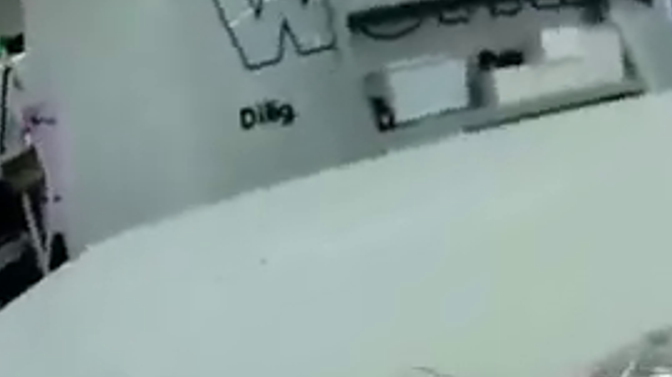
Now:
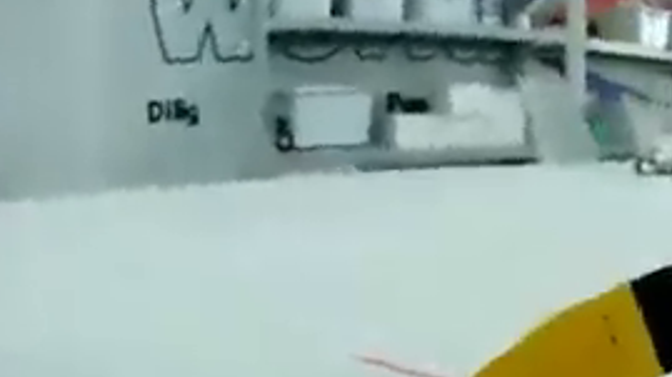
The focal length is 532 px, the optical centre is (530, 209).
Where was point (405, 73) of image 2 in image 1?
[493, 30]
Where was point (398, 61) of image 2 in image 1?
[483, 19]
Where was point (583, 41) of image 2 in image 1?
out of view
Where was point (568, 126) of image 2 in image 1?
[666, 52]
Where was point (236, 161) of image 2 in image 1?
[338, 148]
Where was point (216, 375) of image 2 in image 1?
[351, 366]
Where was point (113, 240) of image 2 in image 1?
[225, 246]
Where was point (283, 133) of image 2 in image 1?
[382, 112]
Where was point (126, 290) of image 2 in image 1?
[244, 293]
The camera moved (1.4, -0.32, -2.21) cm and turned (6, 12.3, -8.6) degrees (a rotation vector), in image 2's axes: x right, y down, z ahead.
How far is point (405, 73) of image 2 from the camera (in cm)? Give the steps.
Same point in image 1: (493, 30)
Lens distortion: too large to triangulate
Depth: about 307.0 cm
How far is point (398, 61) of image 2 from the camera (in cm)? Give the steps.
Same point in image 1: (483, 19)
Lens distortion: too large to triangulate
Depth: about 303.0 cm
